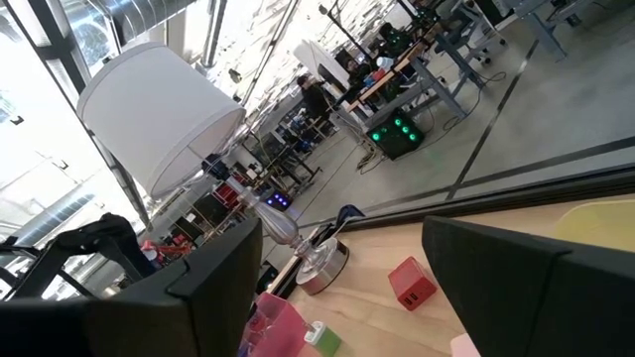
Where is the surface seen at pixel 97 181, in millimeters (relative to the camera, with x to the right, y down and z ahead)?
(-3114, 68, 4532)

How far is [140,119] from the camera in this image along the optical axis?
1.778 feet

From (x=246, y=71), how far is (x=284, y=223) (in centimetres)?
448.5

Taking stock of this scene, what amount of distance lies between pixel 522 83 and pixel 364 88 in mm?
1380

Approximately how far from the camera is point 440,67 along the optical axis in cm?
426.9

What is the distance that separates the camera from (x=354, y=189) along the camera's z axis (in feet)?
13.306

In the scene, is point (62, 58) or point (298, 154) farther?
point (298, 154)

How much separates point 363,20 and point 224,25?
5.717 feet

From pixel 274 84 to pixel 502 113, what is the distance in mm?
3227

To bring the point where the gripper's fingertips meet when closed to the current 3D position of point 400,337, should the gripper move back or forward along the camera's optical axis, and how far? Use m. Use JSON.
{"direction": "forward", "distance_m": 0.272}

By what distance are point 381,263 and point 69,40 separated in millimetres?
2132

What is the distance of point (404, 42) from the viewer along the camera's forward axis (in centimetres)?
298.0

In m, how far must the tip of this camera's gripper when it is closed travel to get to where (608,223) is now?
0.227

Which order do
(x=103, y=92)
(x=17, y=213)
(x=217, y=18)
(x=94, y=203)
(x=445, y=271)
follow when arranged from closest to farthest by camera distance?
(x=445, y=271)
(x=103, y=92)
(x=217, y=18)
(x=17, y=213)
(x=94, y=203)

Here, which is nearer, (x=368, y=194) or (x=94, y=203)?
(x=368, y=194)

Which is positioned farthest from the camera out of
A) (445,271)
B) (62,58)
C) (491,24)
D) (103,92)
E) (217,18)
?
(217,18)

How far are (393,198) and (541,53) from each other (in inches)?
73.98

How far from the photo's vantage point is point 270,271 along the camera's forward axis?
9.043 feet

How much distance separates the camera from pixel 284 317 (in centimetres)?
53.0

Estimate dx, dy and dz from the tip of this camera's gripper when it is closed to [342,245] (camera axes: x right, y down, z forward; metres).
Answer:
(0.044, 0.127, 0.578)

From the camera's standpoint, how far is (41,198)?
418.5cm

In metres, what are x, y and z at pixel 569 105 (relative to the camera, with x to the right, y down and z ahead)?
(1.589, -0.452, 2.012)

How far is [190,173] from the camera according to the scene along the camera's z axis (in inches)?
24.59

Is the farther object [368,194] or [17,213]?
[17,213]

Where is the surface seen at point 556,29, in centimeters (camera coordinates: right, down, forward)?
(227.9, -141.2, 304.3)

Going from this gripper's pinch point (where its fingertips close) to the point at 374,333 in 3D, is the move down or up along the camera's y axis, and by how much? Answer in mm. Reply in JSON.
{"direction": "down", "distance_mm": 187}

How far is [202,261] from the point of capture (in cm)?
7.2
